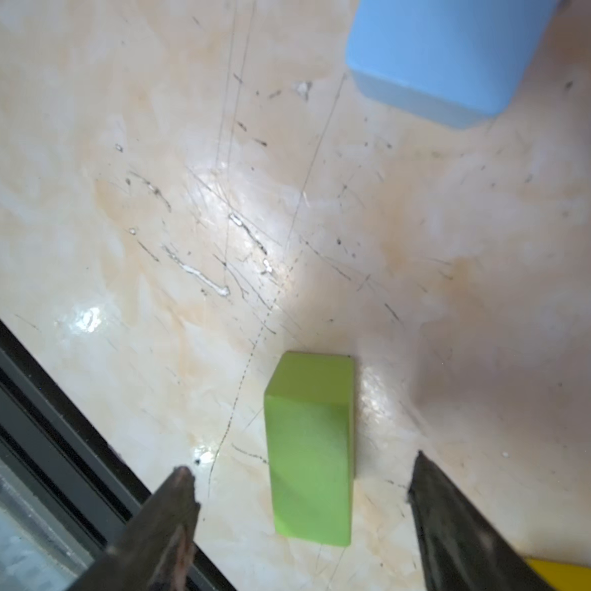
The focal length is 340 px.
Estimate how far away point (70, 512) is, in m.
0.18
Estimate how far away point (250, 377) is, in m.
0.12
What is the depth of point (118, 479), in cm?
15.9
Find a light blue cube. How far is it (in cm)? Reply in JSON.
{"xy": [437, 57], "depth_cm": 5.9}
